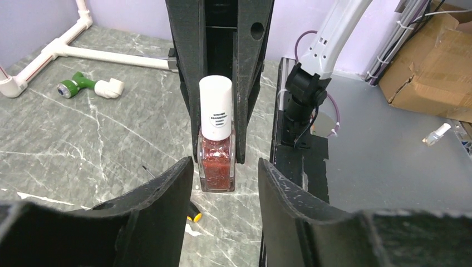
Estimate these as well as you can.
Query: To bring the white cap at x=215, y=83 over to the bottle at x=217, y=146, does the robot need to move it down or up in the image?
Result: Down
Query: Given a 0.029 m finger opening, is the white cap at x=215, y=83 narrow enough? Yes or no?
Result: Yes
